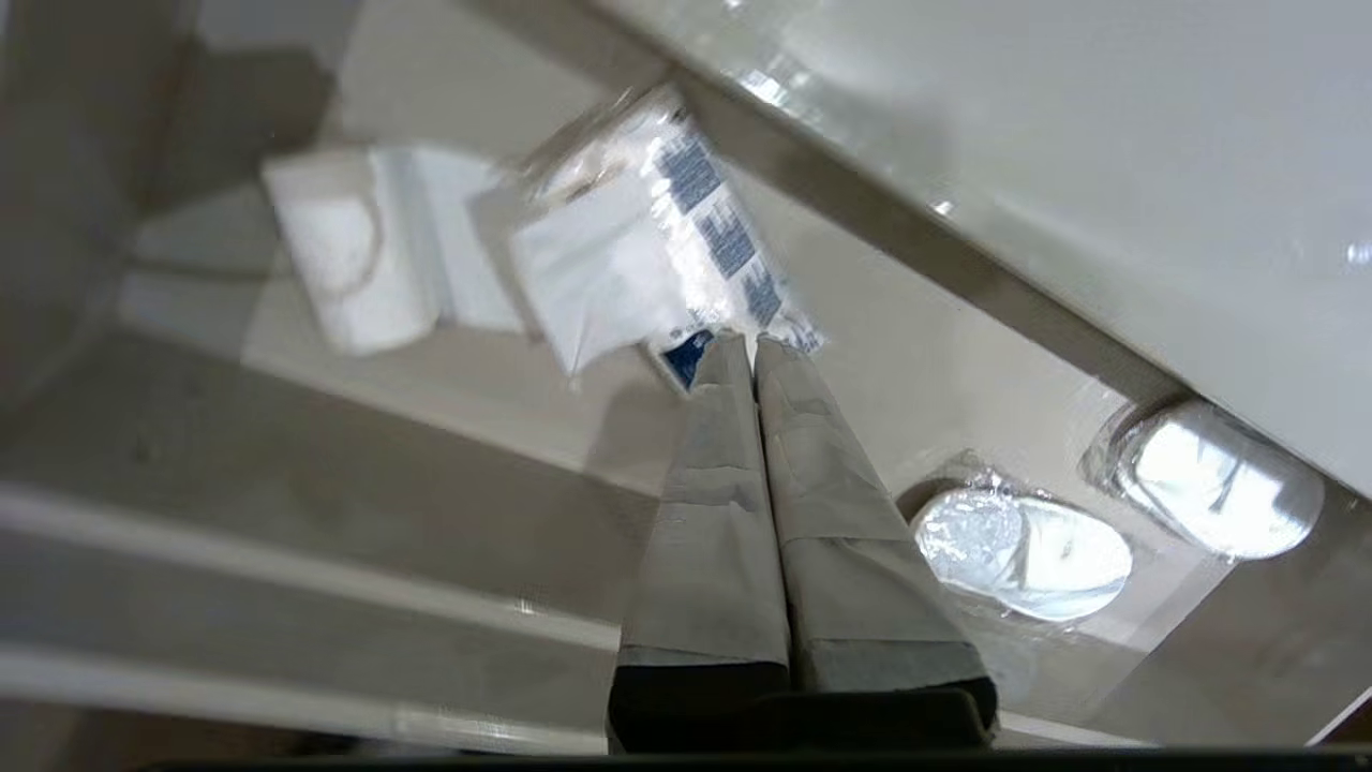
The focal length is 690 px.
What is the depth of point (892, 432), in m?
0.560
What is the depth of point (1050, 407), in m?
0.595
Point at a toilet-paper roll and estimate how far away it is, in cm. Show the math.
Position in the image: (336, 196)
Edges: (319, 151), (389, 347)
Size in pixels = √((389 - 319)² + (347 - 151)²) = 208 px
True size ≈ 11.1 cm
Depth = focal length · true size / size in pixels = 690 · 11.1 / 208 = 36.8 cm
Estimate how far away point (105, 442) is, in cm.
30.4
